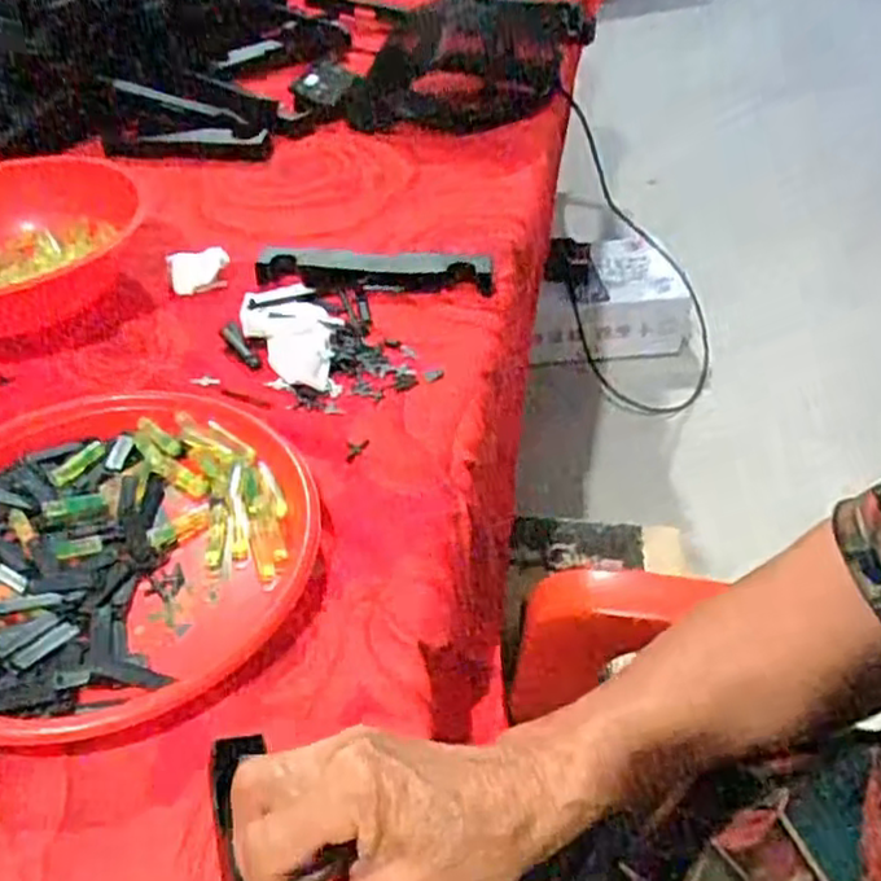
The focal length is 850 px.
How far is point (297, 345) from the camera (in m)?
0.643
